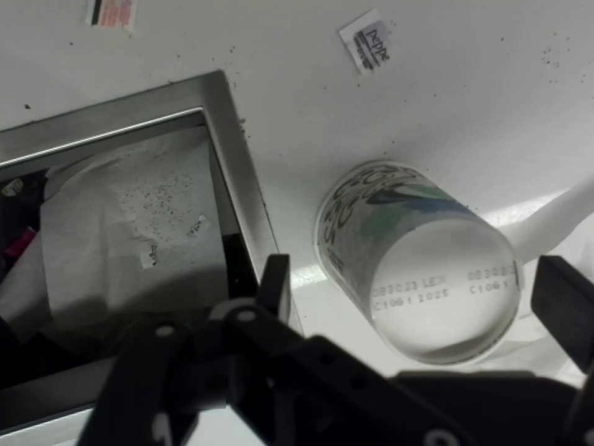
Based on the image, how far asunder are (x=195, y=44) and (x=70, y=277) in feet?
0.91

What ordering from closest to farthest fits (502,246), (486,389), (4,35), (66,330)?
(486,389) < (502,246) < (4,35) < (66,330)

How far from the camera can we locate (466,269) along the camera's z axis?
0.563ft

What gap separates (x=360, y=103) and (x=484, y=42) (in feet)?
0.27

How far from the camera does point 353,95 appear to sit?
0.26m

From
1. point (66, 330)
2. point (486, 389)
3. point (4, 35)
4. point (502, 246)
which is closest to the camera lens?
point (486, 389)

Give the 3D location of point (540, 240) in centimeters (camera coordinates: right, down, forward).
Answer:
(15.5, 1.1, 28.0)

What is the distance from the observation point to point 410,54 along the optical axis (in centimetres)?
26.1

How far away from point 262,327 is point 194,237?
0.32 meters

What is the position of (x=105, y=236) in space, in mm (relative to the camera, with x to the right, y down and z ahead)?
(-176, 12, 431)

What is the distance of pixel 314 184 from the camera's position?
0.27m

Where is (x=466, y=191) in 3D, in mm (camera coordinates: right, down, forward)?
(105, -20, 277)

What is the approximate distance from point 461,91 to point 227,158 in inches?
5.68

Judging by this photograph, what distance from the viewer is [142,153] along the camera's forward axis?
0.45 meters

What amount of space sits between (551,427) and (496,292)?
101mm

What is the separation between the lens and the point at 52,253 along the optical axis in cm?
44.1

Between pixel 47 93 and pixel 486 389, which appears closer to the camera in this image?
pixel 486 389

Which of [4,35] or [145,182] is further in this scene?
[145,182]

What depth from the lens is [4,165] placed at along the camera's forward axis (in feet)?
0.88

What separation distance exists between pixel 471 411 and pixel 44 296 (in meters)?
0.46

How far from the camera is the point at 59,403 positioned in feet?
1.01

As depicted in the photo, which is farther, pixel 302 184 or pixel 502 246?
pixel 302 184

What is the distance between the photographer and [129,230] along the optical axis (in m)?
0.43
